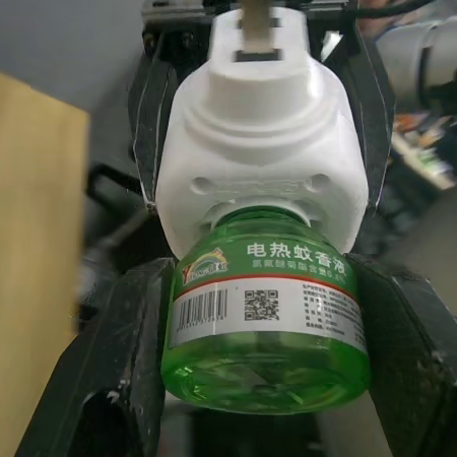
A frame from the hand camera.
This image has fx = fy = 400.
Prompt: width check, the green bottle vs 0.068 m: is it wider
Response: No.

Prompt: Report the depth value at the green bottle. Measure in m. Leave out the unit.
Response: 0.066

